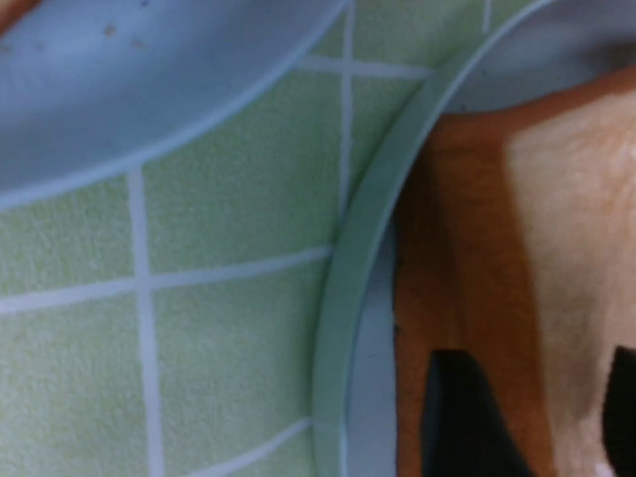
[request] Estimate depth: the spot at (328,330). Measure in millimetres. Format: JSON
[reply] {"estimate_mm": 125}
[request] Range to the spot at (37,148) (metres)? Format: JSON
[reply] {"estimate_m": 0.073}
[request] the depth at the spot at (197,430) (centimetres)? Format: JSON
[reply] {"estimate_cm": 11.6}
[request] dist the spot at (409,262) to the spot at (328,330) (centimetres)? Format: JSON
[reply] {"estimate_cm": 2.7}
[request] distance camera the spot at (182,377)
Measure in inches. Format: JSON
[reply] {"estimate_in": 4.4}
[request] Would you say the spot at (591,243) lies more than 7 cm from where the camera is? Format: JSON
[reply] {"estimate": true}
